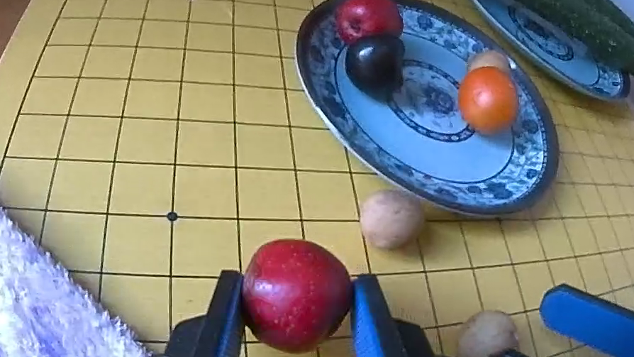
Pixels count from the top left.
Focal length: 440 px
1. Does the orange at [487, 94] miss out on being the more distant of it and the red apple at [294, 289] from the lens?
No
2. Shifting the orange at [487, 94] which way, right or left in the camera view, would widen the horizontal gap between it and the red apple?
Right
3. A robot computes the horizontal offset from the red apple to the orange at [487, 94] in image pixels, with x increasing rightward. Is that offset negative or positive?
Positive
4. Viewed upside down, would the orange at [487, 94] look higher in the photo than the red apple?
No
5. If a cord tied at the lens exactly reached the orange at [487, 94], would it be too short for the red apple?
No
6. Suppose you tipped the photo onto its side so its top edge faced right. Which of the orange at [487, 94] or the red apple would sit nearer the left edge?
The red apple
